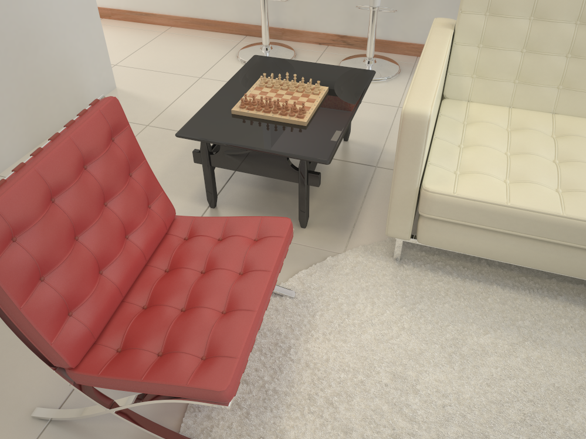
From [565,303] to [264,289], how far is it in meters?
1.23

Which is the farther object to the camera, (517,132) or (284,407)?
(517,132)

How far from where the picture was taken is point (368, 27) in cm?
385

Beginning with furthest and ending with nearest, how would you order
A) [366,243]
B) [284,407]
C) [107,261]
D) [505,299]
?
[366,243] → [505,299] → [284,407] → [107,261]

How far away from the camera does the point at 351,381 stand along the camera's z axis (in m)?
1.79

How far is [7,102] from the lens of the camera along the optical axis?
2.67m

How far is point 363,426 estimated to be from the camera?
166 centimetres

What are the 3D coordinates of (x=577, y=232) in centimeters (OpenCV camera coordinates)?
(97, 4, 178)

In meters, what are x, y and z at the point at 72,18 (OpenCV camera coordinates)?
(-1.29, -1.17, 2.97)

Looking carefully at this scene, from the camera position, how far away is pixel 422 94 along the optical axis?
1799 mm

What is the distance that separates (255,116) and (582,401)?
165 centimetres

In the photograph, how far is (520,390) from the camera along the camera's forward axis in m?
1.76

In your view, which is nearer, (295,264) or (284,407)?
(284,407)

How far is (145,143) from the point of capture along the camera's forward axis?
2952mm

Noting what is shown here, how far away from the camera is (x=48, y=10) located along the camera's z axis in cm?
279

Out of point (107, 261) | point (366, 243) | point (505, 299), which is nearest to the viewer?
point (107, 261)

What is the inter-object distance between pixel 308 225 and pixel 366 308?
1.76 feet

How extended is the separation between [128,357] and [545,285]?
1609 mm

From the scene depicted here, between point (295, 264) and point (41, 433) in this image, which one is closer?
point (41, 433)

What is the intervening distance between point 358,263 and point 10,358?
53.3 inches

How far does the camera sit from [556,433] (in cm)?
164

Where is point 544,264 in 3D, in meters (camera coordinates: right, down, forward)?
(0.93, 0.16, 1.92)

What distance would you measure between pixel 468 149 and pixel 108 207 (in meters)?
1.39
